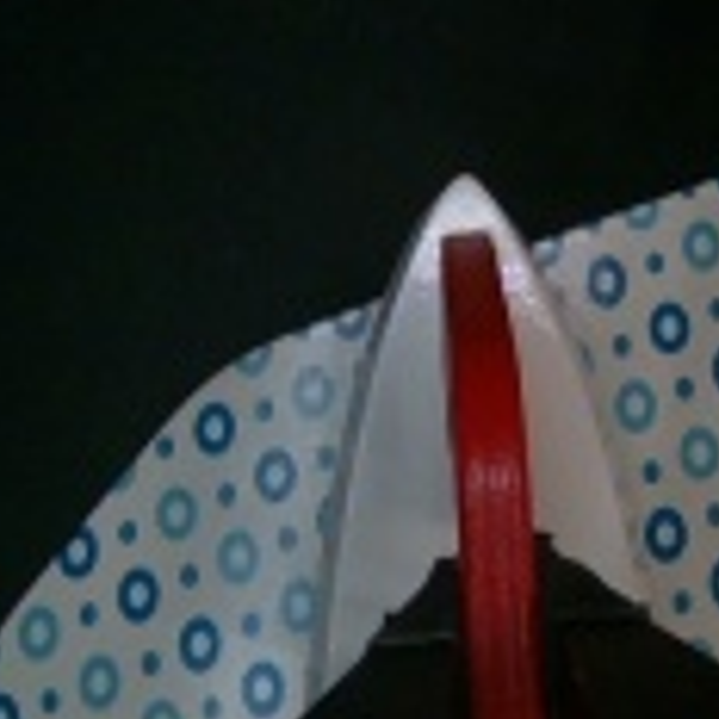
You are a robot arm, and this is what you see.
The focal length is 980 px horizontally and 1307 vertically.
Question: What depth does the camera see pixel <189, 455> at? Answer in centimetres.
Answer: 19.5

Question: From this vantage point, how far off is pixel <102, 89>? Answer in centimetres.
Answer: 22.0

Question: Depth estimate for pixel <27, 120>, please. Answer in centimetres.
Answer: 22.1

